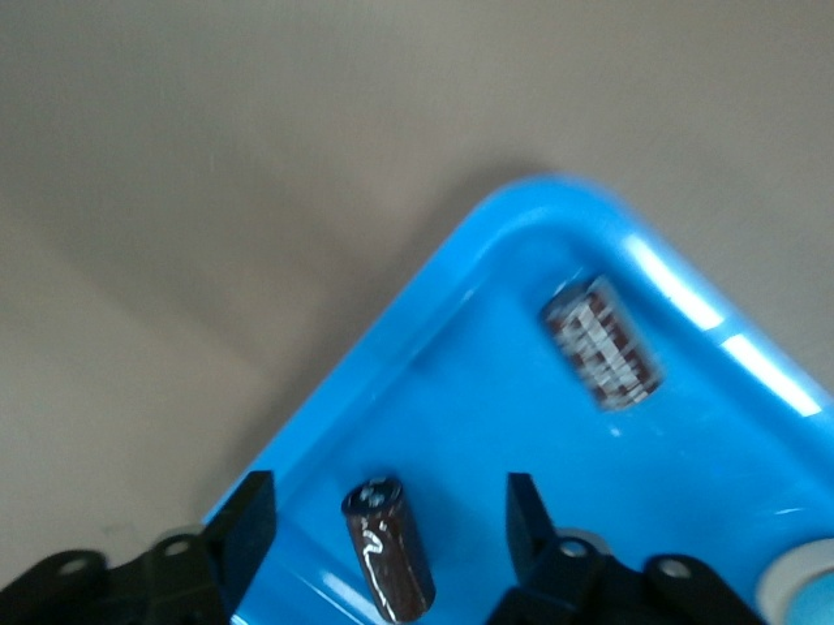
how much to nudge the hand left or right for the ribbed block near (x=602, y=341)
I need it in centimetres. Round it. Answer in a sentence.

Seen from the wrist camera, the ribbed block near (x=602, y=341) is offset from the fingertips by 8 cm right.

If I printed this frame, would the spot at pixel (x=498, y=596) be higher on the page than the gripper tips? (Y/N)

N.

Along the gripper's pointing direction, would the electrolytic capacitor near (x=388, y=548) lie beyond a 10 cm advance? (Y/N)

N

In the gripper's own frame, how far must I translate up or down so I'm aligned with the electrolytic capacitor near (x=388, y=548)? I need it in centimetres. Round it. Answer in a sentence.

The up/down move of the end effector in its own frame that lines it up with the electrolytic capacitor near (x=388, y=548) is 5 cm down.

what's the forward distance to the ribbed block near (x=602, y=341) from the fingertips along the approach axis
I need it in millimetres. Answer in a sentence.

Looking down the gripper's axis, the fingertips are behind the ribbed block near (x=602, y=341) by 27 mm.

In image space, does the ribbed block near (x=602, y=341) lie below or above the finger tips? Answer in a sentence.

In the image, the ribbed block near (x=602, y=341) is above the finger tips.

